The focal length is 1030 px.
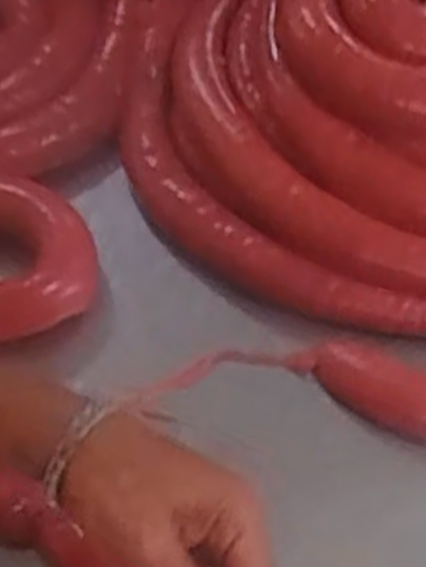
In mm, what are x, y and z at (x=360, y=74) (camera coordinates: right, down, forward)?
(91, -126, 655)

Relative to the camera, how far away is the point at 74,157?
733 mm

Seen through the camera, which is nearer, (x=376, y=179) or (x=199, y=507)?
(x=199, y=507)

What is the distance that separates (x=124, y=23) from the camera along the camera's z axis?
79.6cm

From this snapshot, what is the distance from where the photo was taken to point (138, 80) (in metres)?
0.75

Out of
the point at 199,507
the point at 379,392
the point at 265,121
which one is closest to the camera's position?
the point at 199,507

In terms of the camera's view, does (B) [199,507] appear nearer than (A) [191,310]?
Yes

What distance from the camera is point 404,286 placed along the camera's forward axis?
649mm

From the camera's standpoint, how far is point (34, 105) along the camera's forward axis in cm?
75.8

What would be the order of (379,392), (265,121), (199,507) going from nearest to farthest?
(199,507) → (379,392) → (265,121)

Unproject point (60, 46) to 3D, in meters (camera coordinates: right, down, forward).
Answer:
(-0.109, -0.167, 0.784)

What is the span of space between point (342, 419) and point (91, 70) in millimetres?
316

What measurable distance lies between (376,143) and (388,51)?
54mm

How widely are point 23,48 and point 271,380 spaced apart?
315 mm

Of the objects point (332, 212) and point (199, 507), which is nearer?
point (199, 507)

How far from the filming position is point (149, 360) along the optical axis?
25.74 inches

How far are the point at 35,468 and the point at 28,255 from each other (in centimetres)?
23.3

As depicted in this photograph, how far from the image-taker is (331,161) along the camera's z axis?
0.66m

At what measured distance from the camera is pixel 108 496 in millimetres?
431

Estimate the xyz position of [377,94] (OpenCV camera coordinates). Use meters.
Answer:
(0.101, -0.114, 0.650)

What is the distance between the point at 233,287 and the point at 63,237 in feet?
0.37

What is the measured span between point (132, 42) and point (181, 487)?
412 millimetres

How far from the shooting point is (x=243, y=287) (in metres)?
0.68
